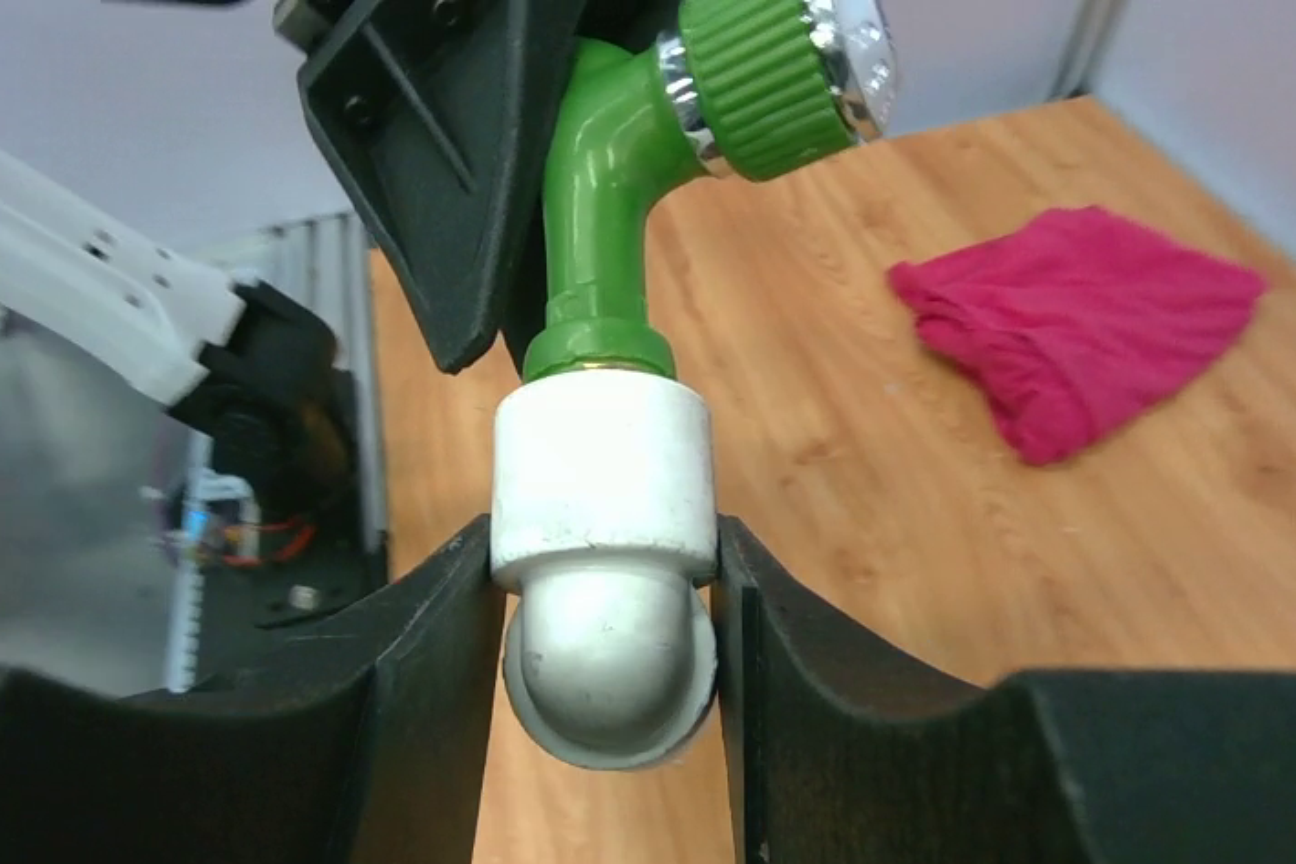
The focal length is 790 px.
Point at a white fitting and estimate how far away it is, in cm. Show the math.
Pixel: (602, 464)
Edge pixels: (604, 369), (604, 768)
Size in pixels = 768 - 369 = 399 px
Actual size ≈ 6.1 cm
Depth = focal length · actual size / size in pixels = 790 · 6.1 / 399 = 12.1 cm
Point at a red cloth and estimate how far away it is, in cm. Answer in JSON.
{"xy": [1083, 311], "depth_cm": 54.6}
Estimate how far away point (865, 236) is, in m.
0.657
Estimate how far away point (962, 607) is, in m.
0.452
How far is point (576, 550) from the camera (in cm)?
11.7
